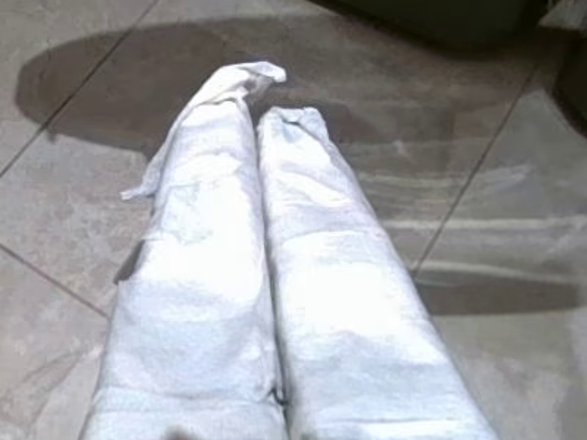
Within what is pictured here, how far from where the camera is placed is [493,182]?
88.1 centimetres

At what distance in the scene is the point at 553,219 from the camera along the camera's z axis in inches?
34.35

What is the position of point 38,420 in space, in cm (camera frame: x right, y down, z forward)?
(-19.3, 15.2, 71.6)

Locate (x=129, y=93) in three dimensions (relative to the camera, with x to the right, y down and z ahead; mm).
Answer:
(-150, -116, 865)

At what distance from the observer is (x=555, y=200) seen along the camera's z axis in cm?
88.3

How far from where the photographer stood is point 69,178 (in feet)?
2.672

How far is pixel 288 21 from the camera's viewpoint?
0.931m

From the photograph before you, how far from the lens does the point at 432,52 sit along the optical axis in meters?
0.937

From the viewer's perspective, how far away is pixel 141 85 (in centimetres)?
87.0

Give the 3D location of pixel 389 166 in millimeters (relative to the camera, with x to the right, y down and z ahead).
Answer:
(83, -48, 871)

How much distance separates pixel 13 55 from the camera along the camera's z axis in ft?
2.835

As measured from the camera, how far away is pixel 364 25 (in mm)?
941
